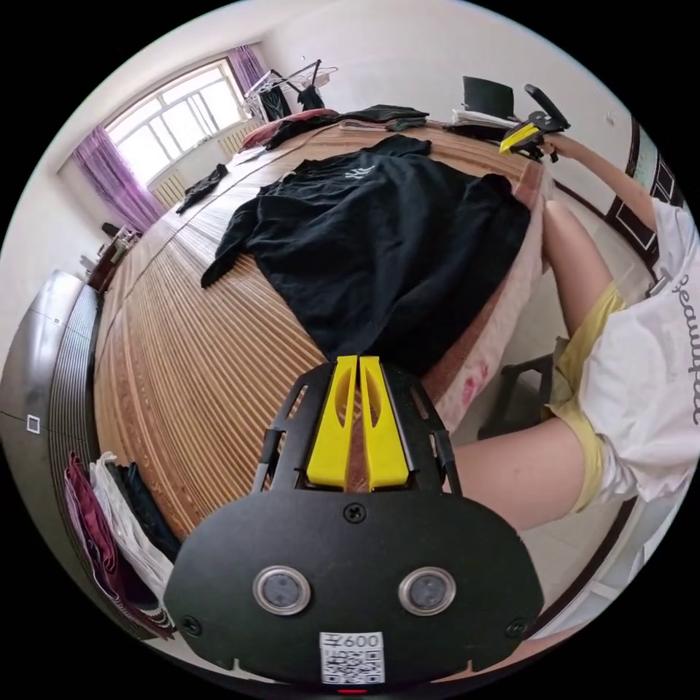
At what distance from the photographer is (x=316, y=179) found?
57.2 cm

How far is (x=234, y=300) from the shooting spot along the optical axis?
0.415 meters

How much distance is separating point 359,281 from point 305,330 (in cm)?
13.4

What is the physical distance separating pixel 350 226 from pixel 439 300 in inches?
11.13

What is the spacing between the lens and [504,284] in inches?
12.85

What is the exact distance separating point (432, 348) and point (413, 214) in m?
0.350

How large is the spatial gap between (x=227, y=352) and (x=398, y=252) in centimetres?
39.7

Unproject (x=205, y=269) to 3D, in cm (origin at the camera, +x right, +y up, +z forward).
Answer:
(-45.2, 26.6, 49.5)

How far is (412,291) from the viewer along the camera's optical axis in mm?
331

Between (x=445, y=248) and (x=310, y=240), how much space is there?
299 mm

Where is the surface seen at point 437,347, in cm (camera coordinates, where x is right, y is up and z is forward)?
(12.5, 1.4, 29.1)

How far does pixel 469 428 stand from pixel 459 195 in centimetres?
89.6

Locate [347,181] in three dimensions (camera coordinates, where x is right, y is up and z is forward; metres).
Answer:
(-0.020, 0.577, 0.530)

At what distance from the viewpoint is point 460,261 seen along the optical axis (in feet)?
1.117

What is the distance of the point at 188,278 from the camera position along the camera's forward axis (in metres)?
0.504

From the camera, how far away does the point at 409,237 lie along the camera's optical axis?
0.385 meters

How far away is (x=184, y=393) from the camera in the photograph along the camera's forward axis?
0.350 metres

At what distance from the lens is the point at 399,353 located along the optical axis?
295 mm
